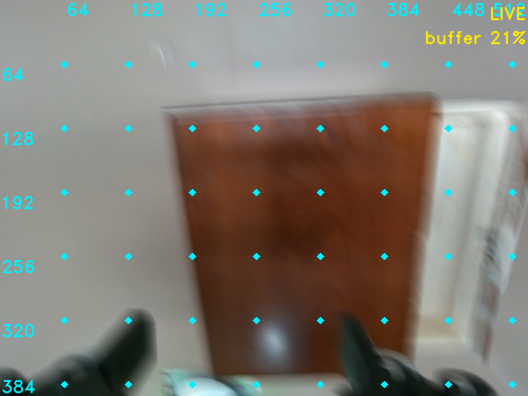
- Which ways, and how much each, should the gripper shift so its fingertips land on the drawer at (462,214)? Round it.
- 11in right, 1in up and 10in forward
